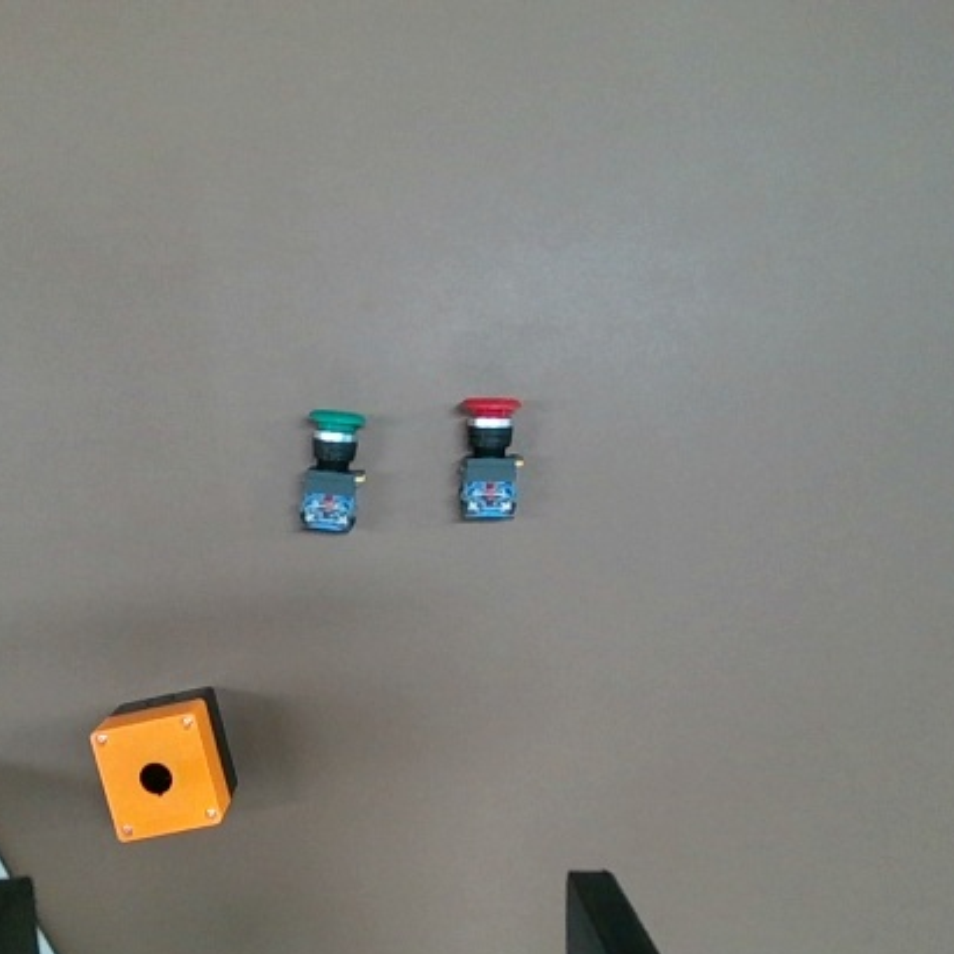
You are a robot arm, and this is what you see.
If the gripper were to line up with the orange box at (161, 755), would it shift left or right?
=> left
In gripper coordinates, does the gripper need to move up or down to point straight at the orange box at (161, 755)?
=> down
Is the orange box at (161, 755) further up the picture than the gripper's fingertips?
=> yes
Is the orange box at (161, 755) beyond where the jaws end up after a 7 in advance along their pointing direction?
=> yes
